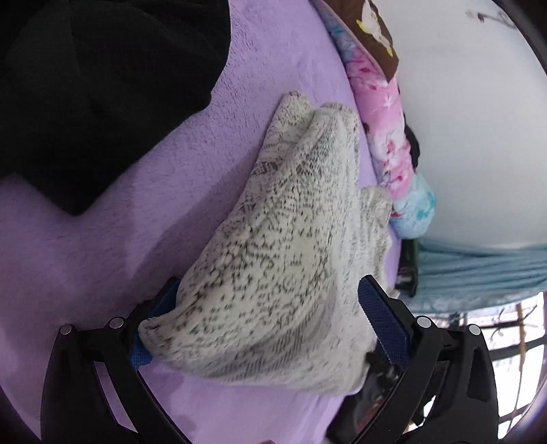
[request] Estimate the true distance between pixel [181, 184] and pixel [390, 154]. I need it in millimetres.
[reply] 811 mm.
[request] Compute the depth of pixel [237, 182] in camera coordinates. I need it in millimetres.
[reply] 143 mm.
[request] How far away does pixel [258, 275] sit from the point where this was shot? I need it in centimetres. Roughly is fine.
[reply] 9 cm.
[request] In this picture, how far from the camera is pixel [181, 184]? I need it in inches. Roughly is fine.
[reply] 4 in.
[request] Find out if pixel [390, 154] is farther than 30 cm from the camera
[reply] Yes.
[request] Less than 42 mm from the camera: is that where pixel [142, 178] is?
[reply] No.
